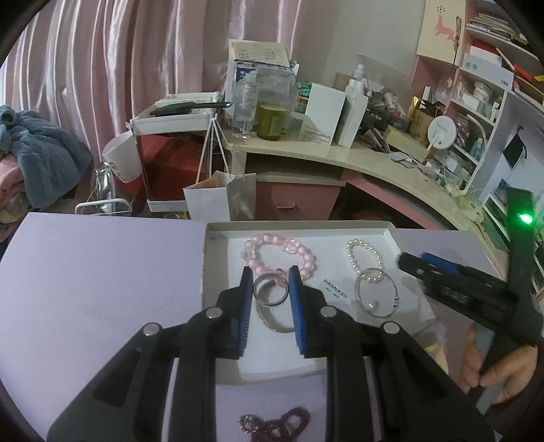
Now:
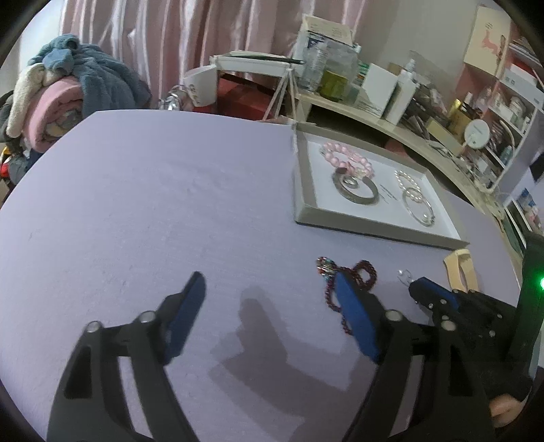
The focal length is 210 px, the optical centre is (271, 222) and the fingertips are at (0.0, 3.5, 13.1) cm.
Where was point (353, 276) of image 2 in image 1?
[281, 426]
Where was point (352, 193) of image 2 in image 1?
[281, 323]
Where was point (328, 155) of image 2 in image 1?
[253, 258]
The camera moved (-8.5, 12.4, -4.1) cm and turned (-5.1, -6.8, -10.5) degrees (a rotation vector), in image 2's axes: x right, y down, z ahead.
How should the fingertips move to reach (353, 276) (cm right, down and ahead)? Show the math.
Same point in image 1: (281, 426)
Lens distortion: too large to triangulate
Depth ≈ 17.7 cm
Right of the camera ≈ 7.6 cm
Down from the camera ≈ 5.0 cm
From the fingertips = (right, down, depth) − fingertips = (7.6, 5.0, 17.7) − (0.0, 3.5, 13.1) = (7.6, 1.5, 4.6) cm
Between the fingers? no
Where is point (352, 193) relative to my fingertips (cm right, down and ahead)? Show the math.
Same point in image 1: (281, 323)
Lens distortion: too large to triangulate
Depth ≈ 24.2 cm
Right of the camera ≈ 9.9 cm
Down from the camera ≈ -3.6 cm
From the fingertips = (right, down, depth) − fingertips = (9.9, -3.6, 24.2) − (0.0, 3.5, 13.1) = (9.9, -7.1, 11.1) cm
Between the fingers? no
